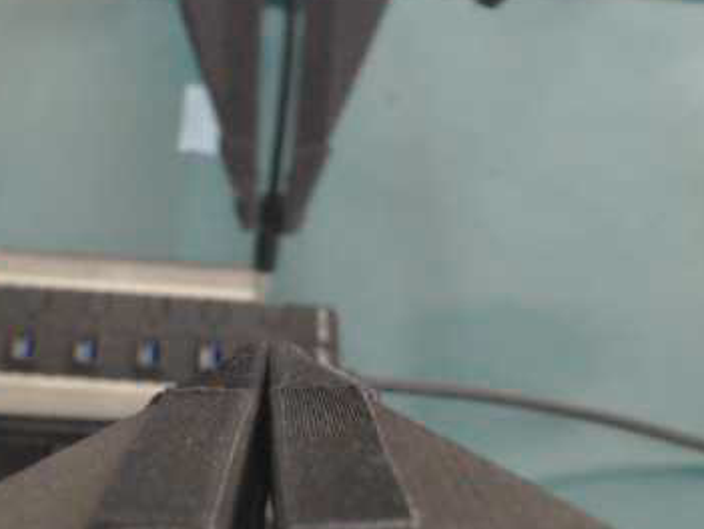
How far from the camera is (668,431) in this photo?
19.72 inches

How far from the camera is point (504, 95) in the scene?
2.308 ft

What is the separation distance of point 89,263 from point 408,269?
6.33 inches

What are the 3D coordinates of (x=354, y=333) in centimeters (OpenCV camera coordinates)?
(0.1, 2.9, 53.5)

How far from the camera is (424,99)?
689 mm

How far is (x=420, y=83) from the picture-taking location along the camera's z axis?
0.701 metres

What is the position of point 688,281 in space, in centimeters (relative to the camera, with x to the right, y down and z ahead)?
(15.5, 0.8, 59.5)

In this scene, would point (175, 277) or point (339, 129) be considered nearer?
point (175, 277)

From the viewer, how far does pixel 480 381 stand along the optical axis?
20.60 inches

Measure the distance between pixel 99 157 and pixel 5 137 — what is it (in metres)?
0.047

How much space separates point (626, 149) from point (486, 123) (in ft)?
0.245

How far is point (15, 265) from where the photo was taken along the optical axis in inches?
18.15

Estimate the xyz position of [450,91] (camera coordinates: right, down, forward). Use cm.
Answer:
(5.3, -9.4, 69.8)

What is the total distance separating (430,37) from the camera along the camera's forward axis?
0.742 meters

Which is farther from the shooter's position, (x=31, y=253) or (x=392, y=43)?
(x=392, y=43)

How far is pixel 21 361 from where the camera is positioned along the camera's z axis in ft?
1.382

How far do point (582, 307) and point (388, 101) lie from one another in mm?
176

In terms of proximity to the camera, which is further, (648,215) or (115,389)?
(648,215)

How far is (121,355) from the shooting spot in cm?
43.0

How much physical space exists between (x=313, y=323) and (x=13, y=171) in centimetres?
20.1

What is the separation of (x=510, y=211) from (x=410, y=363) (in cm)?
12.6
